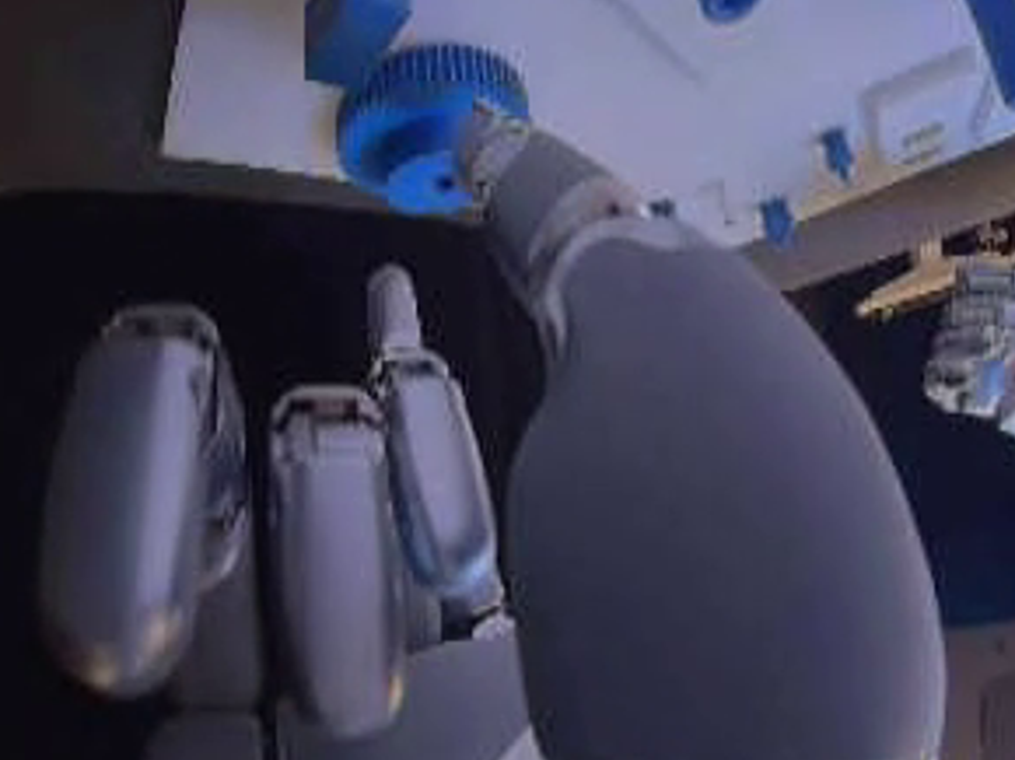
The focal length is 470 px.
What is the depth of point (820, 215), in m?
0.318
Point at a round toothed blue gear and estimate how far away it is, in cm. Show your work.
Location: (397, 131)
Endpoints: (379, 189), (476, 47)
Span in pixels = √((476 - 379)² + (189 - 47)²) = 172 px
Physical span ≈ 4.3 cm
Depth = focal length · physical span / span in pixels = 470 · 4.3 / 172 = 11.8 cm
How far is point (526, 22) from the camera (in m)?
0.109
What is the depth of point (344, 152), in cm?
12.5
